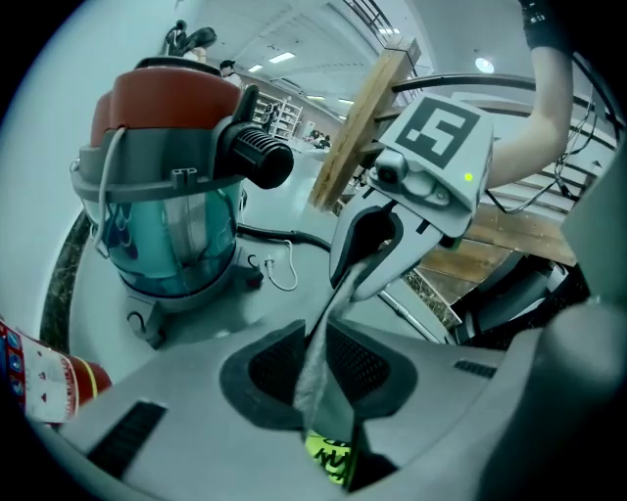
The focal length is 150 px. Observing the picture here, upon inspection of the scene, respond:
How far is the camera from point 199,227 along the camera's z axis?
18.9 cm

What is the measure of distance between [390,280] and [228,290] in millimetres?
406

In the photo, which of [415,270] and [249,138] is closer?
[249,138]

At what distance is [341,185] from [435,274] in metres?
0.781

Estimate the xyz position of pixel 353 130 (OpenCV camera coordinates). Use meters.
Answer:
(0.228, -0.676, 0.693)

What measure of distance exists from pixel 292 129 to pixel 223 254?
6669 millimetres

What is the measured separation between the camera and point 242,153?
117 millimetres

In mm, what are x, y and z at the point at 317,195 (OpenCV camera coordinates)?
(32, -370, 980)

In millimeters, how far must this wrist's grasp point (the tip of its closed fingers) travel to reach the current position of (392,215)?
107

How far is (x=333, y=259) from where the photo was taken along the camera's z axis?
0.156 meters

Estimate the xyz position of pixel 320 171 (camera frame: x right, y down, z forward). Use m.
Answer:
(0.051, -0.513, 0.912)

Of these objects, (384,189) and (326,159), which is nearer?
(384,189)

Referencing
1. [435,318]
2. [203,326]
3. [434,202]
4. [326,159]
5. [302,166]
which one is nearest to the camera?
[434,202]

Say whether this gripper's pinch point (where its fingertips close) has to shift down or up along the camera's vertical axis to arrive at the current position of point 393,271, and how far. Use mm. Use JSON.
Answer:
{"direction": "up", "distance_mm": 34}

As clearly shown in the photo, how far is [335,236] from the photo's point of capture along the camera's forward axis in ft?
0.534

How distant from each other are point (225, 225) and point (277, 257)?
0.971 ft

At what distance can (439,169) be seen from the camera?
7.9 centimetres

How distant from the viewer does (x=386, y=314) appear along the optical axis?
547 millimetres

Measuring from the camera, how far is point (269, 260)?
489mm

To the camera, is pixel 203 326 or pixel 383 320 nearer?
pixel 203 326

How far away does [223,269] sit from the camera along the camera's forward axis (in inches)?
12.25

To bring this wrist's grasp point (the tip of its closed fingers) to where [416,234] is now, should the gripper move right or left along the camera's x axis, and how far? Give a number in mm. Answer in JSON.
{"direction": "right", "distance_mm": 79}

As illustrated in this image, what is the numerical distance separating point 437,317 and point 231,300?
1.028m

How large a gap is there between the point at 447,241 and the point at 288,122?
7.054 m

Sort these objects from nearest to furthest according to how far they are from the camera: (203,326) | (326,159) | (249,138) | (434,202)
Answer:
(434,202), (249,138), (203,326), (326,159)

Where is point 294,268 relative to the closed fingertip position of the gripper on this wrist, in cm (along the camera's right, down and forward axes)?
(-7.7, 1.9, 42.5)

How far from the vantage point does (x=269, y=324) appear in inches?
14.00
